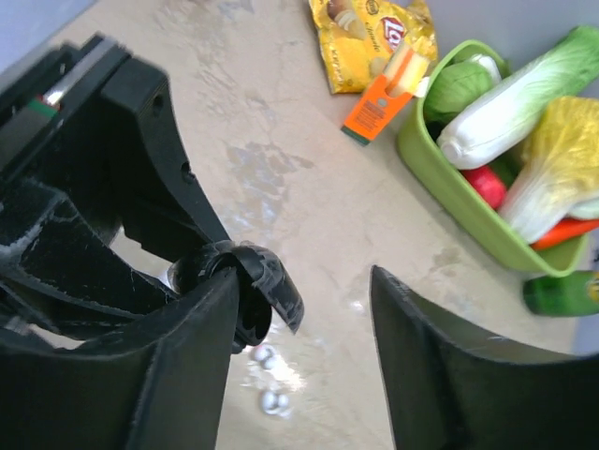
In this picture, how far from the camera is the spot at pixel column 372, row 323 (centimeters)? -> 46.3 centimeters.
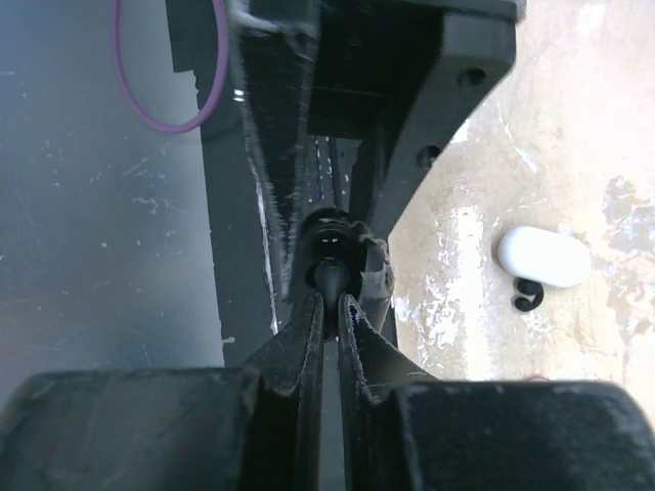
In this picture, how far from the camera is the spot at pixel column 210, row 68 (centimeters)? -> 33.9 centimeters.
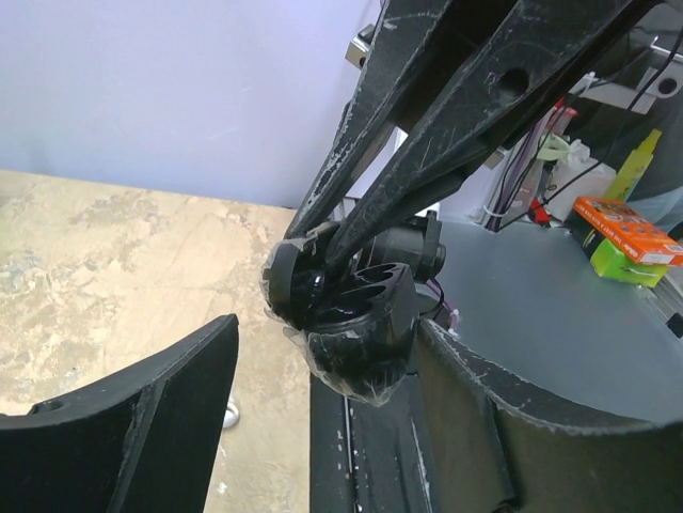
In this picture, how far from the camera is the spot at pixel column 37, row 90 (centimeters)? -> 61.7 centimeters.
